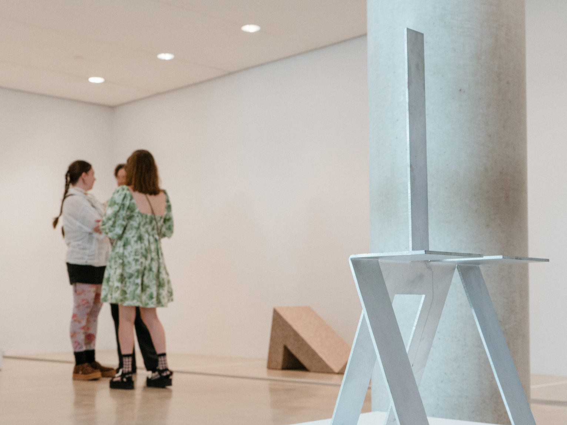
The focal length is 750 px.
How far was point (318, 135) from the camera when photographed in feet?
19.6

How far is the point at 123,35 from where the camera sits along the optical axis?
18.0ft

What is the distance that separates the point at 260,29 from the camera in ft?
18.0

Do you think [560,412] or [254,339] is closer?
[560,412]

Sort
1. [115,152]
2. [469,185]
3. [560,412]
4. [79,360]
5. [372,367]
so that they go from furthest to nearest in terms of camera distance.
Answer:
[115,152] → [79,360] → [560,412] → [469,185] → [372,367]

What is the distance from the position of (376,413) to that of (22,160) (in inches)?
230

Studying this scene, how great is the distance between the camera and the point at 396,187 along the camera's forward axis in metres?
2.30

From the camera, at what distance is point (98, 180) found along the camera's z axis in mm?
7652

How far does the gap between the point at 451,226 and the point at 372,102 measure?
49cm

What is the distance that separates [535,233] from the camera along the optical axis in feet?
15.7

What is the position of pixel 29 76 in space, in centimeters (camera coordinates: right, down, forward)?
(-226, -122, 656)

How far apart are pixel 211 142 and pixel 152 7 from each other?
79.1 inches

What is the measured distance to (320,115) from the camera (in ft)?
19.6

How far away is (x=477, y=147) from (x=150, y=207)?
90.2 inches

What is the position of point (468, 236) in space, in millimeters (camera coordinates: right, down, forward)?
(540, 69, 2238)

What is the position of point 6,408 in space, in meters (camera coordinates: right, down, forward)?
(-1.24, 0.88, 3.28)

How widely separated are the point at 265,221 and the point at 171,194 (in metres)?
1.30

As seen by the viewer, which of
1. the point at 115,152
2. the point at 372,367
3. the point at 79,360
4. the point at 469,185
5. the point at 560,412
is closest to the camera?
the point at 372,367

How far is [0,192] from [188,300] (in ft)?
6.64

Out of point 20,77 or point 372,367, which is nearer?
point 372,367

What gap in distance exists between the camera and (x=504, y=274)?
2.30 m

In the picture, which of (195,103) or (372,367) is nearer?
(372,367)

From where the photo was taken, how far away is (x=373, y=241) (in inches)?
94.7
